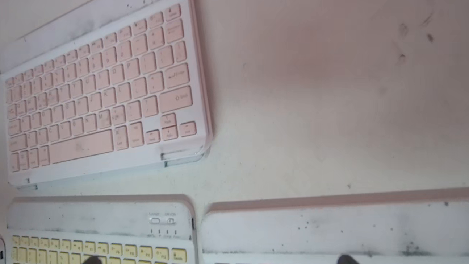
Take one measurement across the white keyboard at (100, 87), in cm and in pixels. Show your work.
Physical size ~ 16.2 cm
Endpoints: (88, 2), (112, 169)
Size in pixels = sqrt((112 - 88)**2 + (169 - 2)**2) = 169 px
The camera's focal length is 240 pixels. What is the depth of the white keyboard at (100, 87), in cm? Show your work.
Distance = focal length * physical size / size in pixels = 240 * 16.2 / 169 = 23.0 cm
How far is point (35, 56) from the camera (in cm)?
27.8
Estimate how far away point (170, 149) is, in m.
0.200
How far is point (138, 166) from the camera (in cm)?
22.6
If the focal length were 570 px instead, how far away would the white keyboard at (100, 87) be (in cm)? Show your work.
Distance = focal length * physical size / size in pixels = 570 * 16.2 / 169 = 54.6 cm
